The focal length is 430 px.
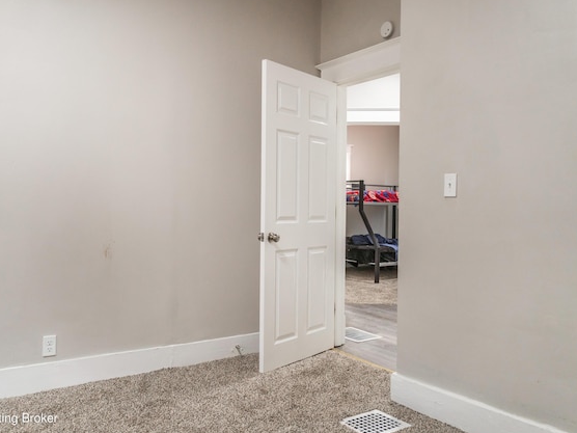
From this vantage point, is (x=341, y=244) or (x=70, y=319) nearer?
(x=70, y=319)

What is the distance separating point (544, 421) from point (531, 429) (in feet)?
0.20

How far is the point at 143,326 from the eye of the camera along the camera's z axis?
2705 mm

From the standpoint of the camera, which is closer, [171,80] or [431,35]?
[431,35]

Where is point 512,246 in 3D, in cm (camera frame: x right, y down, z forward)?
(97, 13, 192)

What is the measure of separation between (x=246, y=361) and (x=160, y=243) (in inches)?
39.1

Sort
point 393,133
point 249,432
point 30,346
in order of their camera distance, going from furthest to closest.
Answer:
1. point 393,133
2. point 30,346
3. point 249,432

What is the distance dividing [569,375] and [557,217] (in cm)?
62

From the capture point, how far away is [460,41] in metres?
2.13

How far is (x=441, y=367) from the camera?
2.19 metres

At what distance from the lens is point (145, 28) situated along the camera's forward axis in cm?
270

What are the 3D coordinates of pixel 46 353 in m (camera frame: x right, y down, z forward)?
(-1.36, 0.77, 2.39)

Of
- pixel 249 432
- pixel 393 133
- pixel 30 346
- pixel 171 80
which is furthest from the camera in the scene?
pixel 393 133

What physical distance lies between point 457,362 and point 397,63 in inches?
73.2

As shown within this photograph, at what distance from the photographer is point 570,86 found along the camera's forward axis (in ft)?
5.75

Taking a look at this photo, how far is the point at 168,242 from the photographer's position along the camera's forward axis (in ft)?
9.18

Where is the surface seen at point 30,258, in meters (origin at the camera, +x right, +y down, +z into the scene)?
(-1.42, 0.23, 2.35)

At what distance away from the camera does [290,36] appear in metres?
3.33

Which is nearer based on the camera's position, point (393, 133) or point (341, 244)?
point (341, 244)

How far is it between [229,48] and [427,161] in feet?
5.35

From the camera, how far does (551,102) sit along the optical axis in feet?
5.92

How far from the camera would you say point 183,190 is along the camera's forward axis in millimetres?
2852

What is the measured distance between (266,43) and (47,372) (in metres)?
2.59
